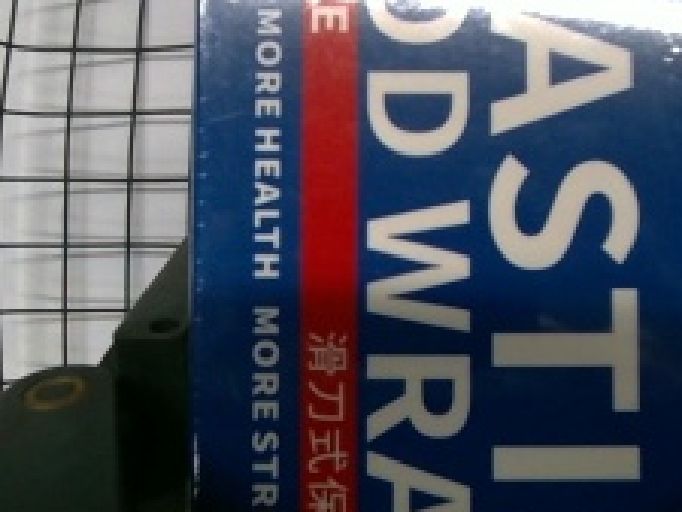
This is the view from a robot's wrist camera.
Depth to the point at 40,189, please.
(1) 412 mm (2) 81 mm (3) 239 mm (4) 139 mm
4
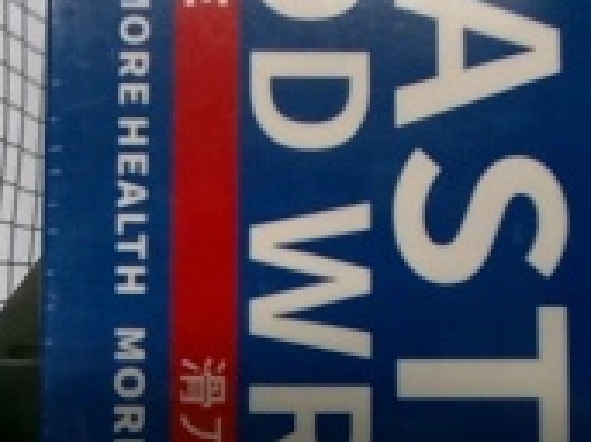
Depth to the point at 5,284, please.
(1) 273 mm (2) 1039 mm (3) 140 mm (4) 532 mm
1
